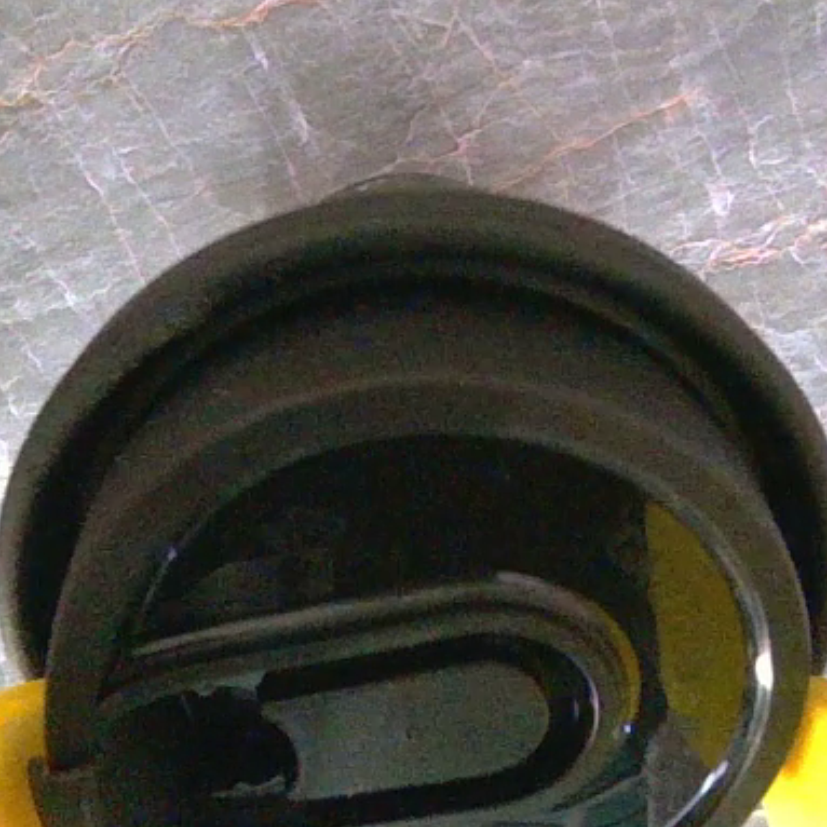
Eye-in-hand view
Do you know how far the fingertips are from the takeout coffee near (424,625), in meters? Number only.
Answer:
0.025
